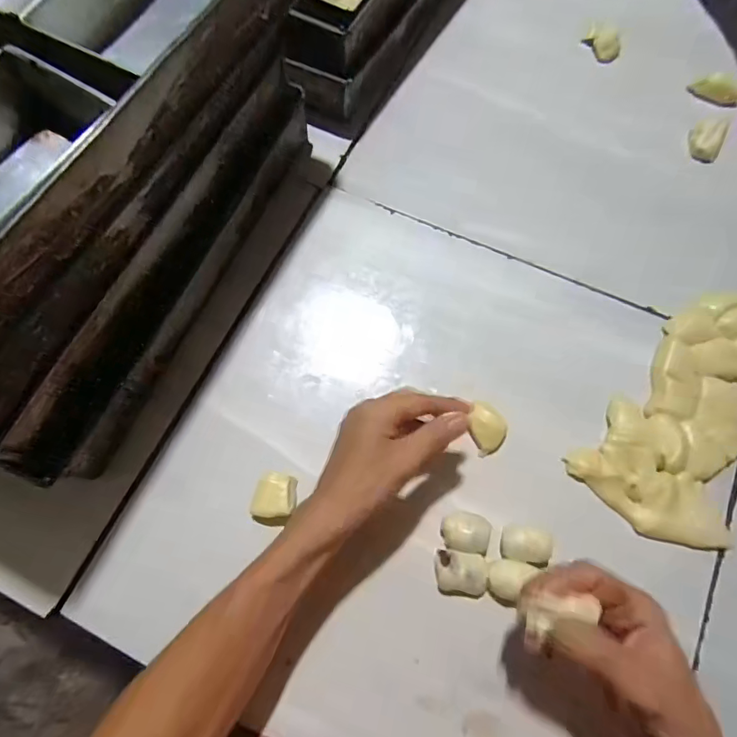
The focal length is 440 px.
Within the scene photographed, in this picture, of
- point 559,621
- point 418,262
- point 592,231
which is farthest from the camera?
point 592,231

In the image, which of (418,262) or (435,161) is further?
(435,161)

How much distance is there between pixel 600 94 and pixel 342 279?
0.422 m

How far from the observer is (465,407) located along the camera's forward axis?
35.5cm

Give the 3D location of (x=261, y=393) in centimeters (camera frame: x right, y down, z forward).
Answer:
(-10.2, 2.4, 42.4)

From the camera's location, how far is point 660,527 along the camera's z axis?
386 mm

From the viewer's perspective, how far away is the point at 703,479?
0.403m

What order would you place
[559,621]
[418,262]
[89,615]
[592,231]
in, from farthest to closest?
[592,231], [418,262], [89,615], [559,621]

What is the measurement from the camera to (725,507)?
0.398m

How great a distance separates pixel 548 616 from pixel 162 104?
415 mm

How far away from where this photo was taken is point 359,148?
1.783 ft

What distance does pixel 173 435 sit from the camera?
0.420 metres

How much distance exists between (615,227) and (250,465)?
1.598 ft

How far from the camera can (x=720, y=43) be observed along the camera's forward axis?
1.905 feet

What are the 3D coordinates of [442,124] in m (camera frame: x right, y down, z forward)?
(0.094, -0.312, 0.565)

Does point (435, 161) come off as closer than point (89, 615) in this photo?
No

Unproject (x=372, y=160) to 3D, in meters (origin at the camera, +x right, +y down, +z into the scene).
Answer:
(0.005, -0.256, 0.545)

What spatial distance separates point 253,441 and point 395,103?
1.480ft

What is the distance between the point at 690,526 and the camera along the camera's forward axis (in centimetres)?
38.6

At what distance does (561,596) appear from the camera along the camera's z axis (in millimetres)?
273

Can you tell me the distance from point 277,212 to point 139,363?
8.55 inches

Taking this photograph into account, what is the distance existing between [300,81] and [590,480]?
0.496 metres
